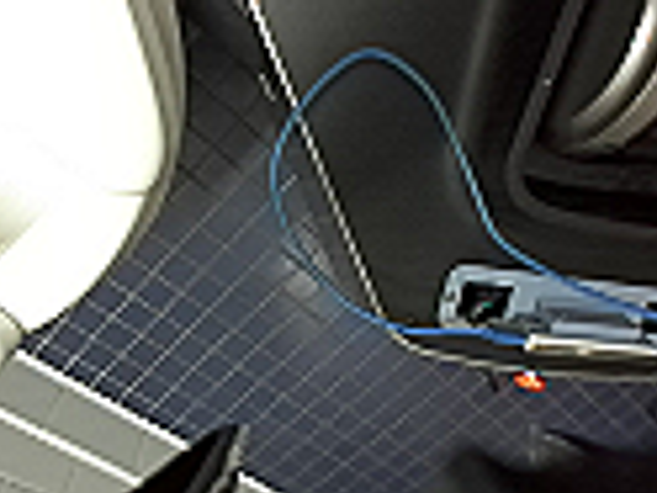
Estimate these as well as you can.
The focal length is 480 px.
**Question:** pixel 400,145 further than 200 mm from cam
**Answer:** Yes.

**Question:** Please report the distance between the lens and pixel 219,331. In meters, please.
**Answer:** About 0.746 m.

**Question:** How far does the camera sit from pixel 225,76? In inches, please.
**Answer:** About 23.7 in.

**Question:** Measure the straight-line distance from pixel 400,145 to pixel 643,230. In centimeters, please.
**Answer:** About 18.1 cm.

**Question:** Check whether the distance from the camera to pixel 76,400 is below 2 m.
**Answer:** Yes.

